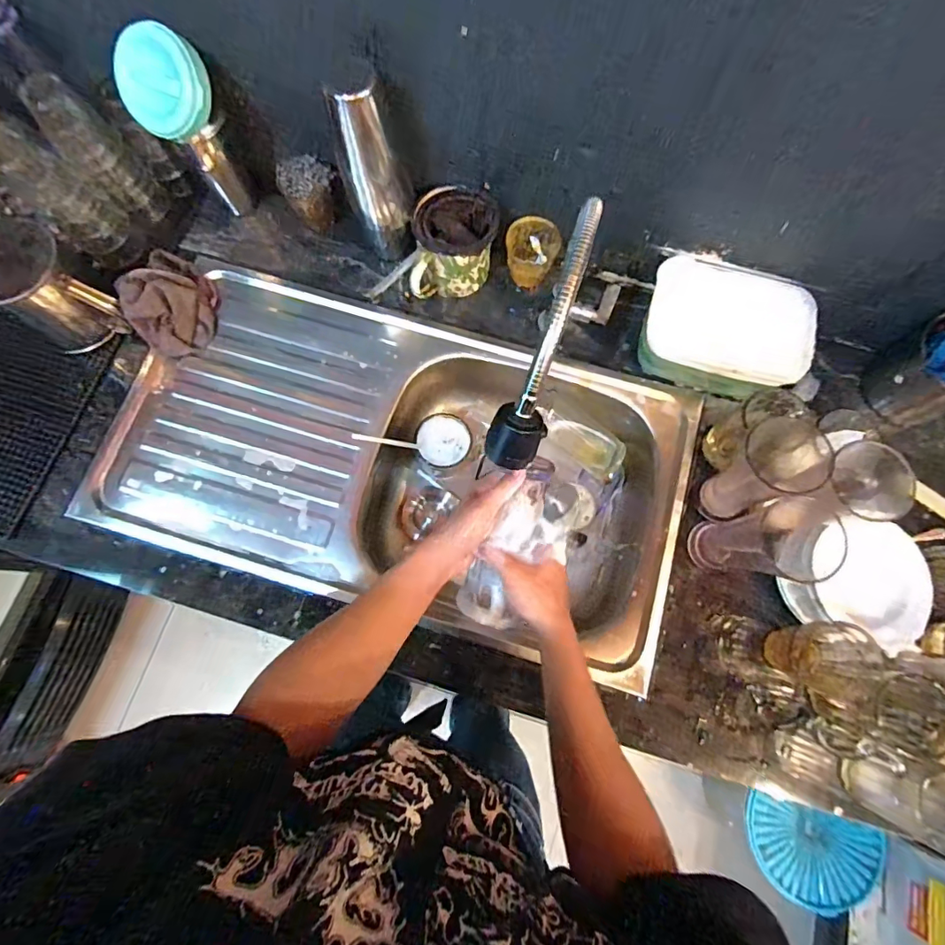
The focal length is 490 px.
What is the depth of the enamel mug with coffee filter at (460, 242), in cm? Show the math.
Opposite edges: (454, 185), (454, 298)
Actual size ≈ 15.2 cm
Size in the image = 298 - 185 = 113 px
Distance = focal length × actual size / size in the image = 490 × 15.2 / 113 = 65.9 cm
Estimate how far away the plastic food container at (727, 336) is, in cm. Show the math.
Opposite edges: (647, 311), (815, 352)
Actual size ≈ 22.7 cm
Size in the image = √((815 - 647)² + (352 - 311)²) = 173 px
Distance = focal length × actual size / size in the image = 490 × 22.7 / 173 = 64.3 cm
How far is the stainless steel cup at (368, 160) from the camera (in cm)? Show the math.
Opposite edges: (340, 67), (400, 259)
Actual size ≈ 24.9 cm
Size in the image = √((400 - 340)² + (259 - 67)²) = 201 px
Distance = focal length × actual size / size in the image = 490 × 24.9 / 201 = 60.7 cm
